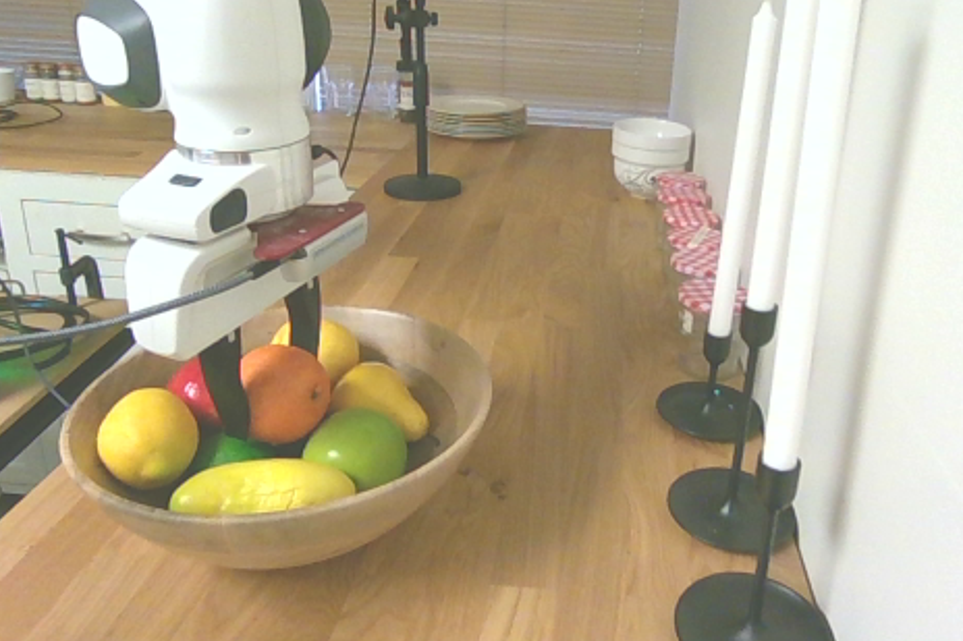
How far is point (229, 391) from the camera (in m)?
0.57
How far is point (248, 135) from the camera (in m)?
0.52
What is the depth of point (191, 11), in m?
0.49
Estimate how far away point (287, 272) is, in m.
0.59
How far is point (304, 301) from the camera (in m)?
0.63
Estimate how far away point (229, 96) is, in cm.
50.5
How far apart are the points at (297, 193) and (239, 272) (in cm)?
6.6
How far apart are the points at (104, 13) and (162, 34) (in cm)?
4.8
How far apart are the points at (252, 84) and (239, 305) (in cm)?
15.2
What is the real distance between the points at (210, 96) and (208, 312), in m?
0.14
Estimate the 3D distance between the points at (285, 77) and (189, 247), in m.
0.12
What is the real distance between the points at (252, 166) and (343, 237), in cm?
14.6
